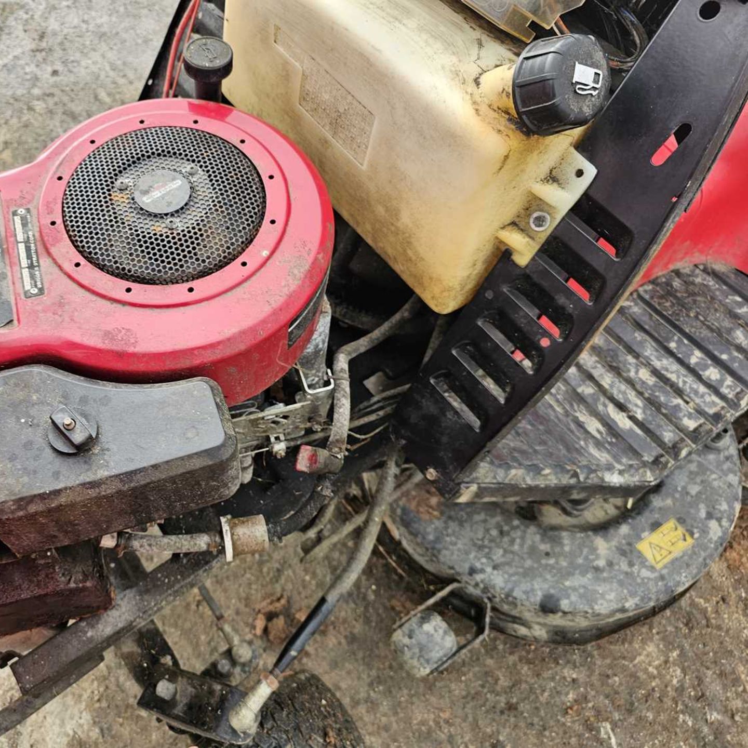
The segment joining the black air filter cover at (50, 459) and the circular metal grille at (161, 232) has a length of 207mm.
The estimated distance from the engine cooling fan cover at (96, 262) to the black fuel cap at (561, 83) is 372mm.
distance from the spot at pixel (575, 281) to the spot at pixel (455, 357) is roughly 149mm
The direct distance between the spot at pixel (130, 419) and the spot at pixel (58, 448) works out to 56mm.
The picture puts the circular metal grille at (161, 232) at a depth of 821mm.
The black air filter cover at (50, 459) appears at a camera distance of 738mm.
